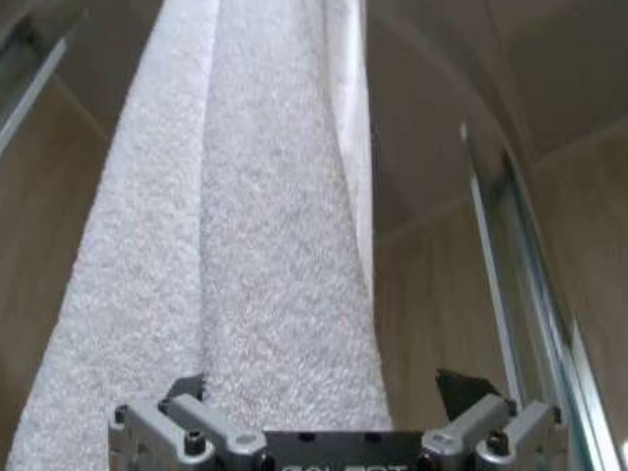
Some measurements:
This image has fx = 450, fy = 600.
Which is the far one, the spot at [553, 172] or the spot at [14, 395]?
Farther: the spot at [553, 172]
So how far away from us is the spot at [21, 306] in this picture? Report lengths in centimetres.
84.4 cm or so.
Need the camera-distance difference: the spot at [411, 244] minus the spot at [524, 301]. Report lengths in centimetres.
Depth difference is 67.8 cm.
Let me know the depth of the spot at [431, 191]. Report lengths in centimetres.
Somewhere near 112.7 cm.
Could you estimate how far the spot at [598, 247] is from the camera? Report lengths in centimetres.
I'd estimate 91.5 cm.
